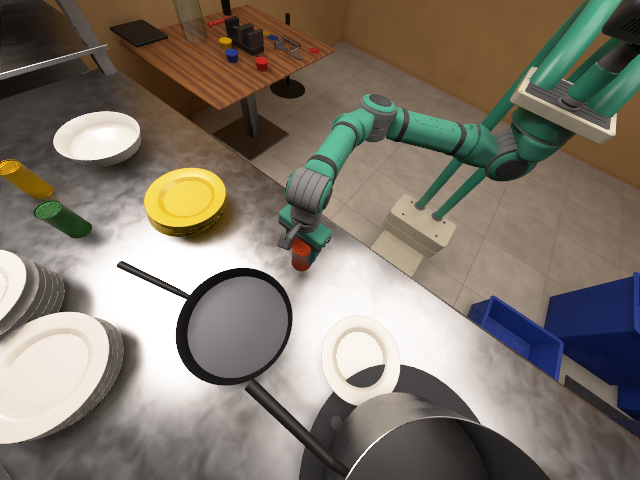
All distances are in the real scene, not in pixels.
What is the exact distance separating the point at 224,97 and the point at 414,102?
2.70 metres

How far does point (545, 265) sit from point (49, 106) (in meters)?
3.52

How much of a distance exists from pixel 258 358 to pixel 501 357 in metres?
0.78

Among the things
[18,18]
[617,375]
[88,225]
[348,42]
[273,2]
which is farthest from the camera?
[348,42]

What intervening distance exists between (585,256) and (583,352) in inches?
43.92

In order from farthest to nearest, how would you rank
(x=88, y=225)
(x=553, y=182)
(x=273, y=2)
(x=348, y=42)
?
1. (x=348, y=42)
2. (x=553, y=182)
3. (x=273, y=2)
4. (x=88, y=225)

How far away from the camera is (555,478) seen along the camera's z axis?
613mm

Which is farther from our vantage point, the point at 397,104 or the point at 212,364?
the point at 397,104

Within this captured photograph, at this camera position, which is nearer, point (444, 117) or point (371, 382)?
point (371, 382)

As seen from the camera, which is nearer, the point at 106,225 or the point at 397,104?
the point at 106,225

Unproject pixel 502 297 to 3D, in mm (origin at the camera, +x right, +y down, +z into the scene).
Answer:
(1490, 469, 1856)

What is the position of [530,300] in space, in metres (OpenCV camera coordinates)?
(1.736, 0.499, 1.875)

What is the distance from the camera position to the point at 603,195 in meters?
2.64

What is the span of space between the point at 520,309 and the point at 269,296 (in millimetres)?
2112

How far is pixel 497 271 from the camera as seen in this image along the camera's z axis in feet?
6.46

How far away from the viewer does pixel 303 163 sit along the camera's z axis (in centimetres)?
228.9

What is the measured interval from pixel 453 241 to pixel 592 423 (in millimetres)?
1527

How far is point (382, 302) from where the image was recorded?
2.571 ft

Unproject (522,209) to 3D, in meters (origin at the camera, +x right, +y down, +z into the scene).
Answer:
(2.107, -0.317, 2.365)

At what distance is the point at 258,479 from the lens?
542mm

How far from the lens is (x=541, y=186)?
2578 millimetres

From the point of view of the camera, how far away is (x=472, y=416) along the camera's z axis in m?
0.65

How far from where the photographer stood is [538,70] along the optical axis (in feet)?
1.82
